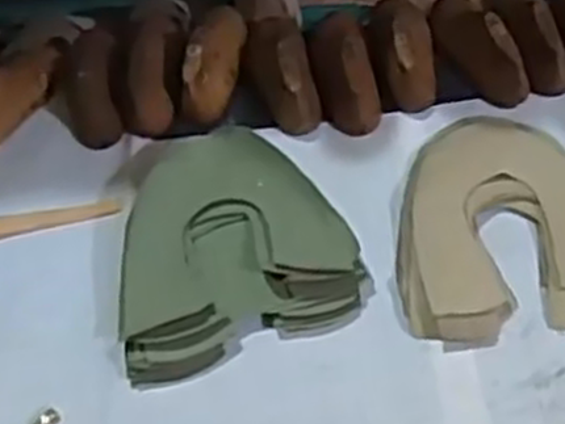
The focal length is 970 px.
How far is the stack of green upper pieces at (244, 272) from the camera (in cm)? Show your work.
Edge pixels: (215, 129), (213, 365)
Real size ~ 17.5 cm
Size in the image = sqrt((215 - 213)**2 + (365 - 129)**2) = 236 px
Depth = focal length * real size / size in the image = 970 * 17.5 / 236 = 71.9 cm
